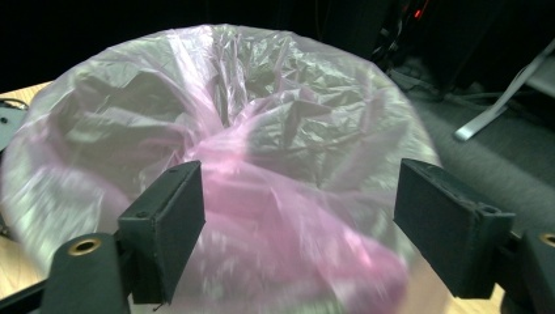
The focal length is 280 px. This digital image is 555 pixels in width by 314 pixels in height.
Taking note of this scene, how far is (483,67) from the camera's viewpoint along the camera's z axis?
1661 mm

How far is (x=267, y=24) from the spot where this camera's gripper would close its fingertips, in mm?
1613

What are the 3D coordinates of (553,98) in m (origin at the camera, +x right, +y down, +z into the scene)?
(1.532, -0.329, 1.566)

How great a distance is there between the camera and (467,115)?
162.7 centimetres

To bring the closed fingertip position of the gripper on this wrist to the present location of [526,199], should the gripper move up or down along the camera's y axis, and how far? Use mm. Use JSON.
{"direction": "down", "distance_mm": 178}

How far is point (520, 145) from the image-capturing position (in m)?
1.502

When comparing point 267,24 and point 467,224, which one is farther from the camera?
point 267,24

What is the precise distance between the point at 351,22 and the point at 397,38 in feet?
1.499

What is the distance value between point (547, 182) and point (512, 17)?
79.0 cm

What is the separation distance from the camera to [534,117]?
163.6cm

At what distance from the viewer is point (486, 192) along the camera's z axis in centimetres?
126.9

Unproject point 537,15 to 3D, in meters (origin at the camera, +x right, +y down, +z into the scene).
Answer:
(1.276, -0.700, 1.386)

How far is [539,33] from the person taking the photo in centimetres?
139.9

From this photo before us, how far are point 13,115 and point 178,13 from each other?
3.161 feet

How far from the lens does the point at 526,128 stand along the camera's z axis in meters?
1.601

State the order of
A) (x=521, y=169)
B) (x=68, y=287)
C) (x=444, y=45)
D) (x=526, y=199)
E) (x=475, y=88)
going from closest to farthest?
1. (x=68, y=287)
2. (x=526, y=199)
3. (x=521, y=169)
4. (x=444, y=45)
5. (x=475, y=88)

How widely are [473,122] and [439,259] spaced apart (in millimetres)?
1809

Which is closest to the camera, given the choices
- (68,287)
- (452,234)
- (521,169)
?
(68,287)

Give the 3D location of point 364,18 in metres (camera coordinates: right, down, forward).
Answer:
(0.437, -0.689, 1.400)

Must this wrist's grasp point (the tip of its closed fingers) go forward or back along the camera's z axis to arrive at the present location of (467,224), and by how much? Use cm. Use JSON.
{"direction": "back", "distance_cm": 4.5}

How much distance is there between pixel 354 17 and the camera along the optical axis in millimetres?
1406

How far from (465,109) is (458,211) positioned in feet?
6.389

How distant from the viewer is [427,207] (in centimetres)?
8.3

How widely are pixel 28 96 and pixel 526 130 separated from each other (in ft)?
7.029

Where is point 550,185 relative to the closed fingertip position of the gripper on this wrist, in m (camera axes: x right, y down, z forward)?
(1.286, 0.120, 1.223)

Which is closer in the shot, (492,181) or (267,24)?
(492,181)
